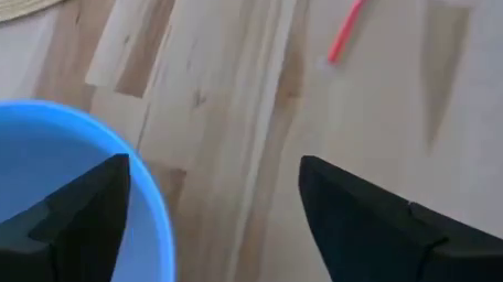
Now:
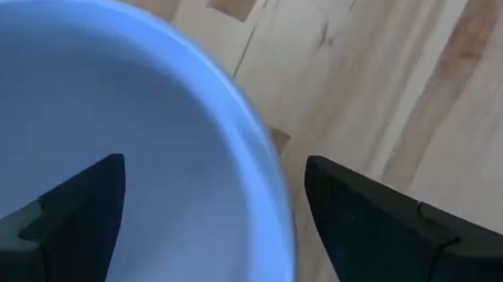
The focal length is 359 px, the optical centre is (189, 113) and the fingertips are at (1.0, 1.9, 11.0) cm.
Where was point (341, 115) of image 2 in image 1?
[219, 150]
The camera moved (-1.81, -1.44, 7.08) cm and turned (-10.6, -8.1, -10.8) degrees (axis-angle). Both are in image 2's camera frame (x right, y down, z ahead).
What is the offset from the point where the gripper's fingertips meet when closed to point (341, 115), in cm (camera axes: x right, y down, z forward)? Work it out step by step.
In image 1: (219, 150)
Lens distortion: small
Without the rotation = (219, 150) rotated by (10.6, 8.1, 10.8) degrees = (269, 94)
Shift in x = 269 - 341 = -72 px
Pixels from centre = 269 - 189 = 80 px
Depth = (focal length × move right - pixels from centre × move ahead) / shift = (359 × (-1.81) - 80 × 7.08) / (-72) = (-649.79 - 566.4) / (-72) = -1216.19 / (-72) = 16.9 cm
Right of the camera = (x - centre x) × depth / focal length = (341 - 189) × 16.9 / 359 = 7.2 cm
Down from the camera = (y - centre y) × depth / focal length = (115 - 113) × 16.9 / 359 = 0.1 cm
From the fingertips = (right, down, depth) - fingertips = (7.2, 0.1, 16.9) - (1.0, 1.9, 11.0) = (6.2, -1.8, 5.9) cm
If I closed now, would that point be between the fingertips? no
